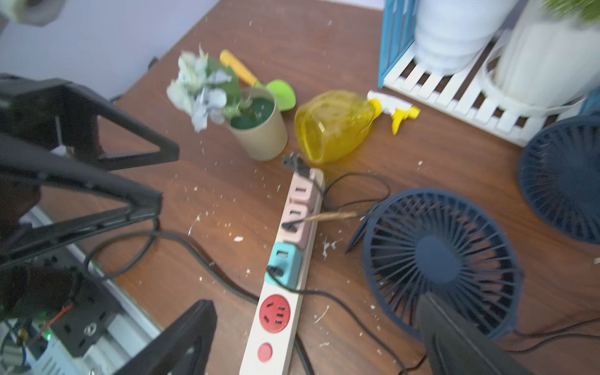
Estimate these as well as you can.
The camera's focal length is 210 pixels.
Would the gripper have to move left or right to meet the red button @ [264, 352]?
Answer: left
Does reaching the teal adapter @ [285, 262] mean moving the hand left or right?
Answer: left
Which one, up or down in the camera frame, makes the tool point straight at the red button @ [264, 352]?
Answer: down
Estimate how much forward motion is left before the fingertips come level with the red button @ [264, 352]. Measure in meters.
Answer: 0.063
need to line the fingers up with the navy desk fan @ [438, 259], which way, left or right?
Answer: right
i need the depth for the navy desk fan @ [438, 259]
Measure in meters.
Answer: 0.179
